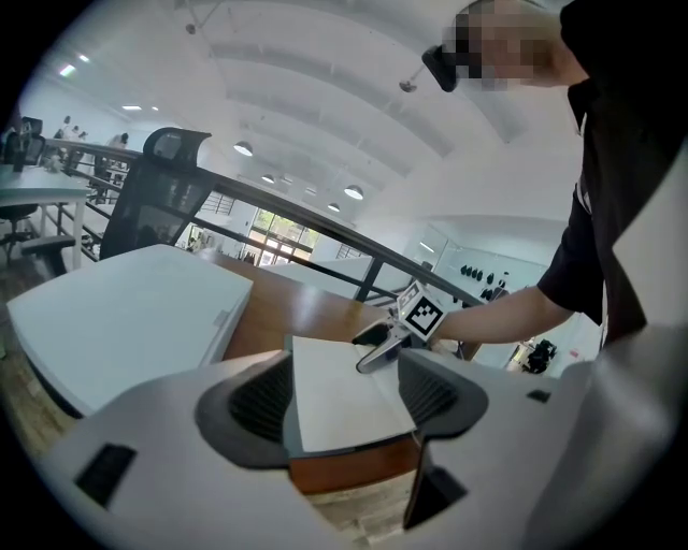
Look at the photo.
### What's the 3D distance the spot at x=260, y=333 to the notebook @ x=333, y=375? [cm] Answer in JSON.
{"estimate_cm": 15.3}

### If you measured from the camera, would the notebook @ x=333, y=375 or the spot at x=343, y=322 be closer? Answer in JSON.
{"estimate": "notebook @ x=333, y=375"}

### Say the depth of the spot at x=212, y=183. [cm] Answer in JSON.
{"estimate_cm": 42.5}

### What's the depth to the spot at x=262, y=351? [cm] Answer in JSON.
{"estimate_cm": 23.5}

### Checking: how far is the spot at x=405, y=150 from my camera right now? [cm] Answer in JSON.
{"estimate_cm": 316.3}

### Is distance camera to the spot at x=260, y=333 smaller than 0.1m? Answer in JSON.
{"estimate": false}

